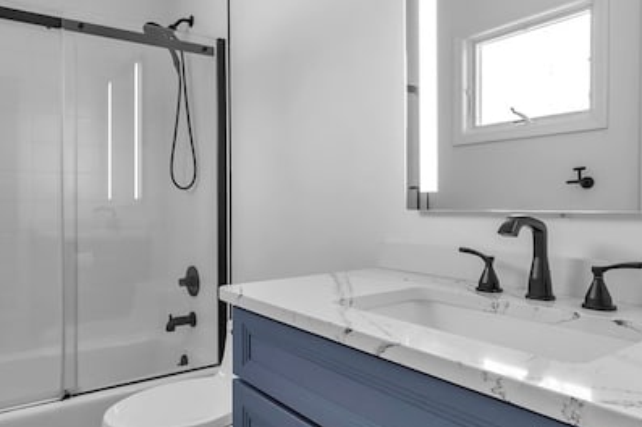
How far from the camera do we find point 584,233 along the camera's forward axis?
46.5 inches

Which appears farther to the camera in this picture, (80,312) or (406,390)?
(80,312)

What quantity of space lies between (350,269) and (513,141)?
2.17 feet

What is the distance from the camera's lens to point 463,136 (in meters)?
1.42

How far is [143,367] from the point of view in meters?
2.20

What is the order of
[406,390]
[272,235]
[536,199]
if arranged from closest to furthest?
[406,390] → [536,199] → [272,235]

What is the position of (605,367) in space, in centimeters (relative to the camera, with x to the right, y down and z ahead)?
(35, 20, 67)

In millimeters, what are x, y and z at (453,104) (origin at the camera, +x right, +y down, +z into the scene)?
(366, -312, 1442)

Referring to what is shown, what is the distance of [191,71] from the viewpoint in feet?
7.74

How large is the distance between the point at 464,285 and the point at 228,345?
924 millimetres

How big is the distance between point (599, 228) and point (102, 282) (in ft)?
6.65

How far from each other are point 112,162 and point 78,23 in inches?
26.4

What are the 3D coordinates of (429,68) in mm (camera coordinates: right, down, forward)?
(308, -428, 1479)

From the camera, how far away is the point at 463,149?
1411 mm

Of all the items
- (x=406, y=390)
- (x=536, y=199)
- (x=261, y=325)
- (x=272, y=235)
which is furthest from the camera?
(x=272, y=235)

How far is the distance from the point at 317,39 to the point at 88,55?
1151mm

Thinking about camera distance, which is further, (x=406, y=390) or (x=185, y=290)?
(x=185, y=290)

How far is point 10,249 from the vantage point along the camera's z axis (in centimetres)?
215

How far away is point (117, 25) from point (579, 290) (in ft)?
7.01

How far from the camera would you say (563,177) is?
1206mm

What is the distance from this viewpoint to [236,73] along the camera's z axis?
2298 mm

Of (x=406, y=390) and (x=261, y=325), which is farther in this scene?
(x=261, y=325)

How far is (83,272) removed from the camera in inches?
85.4
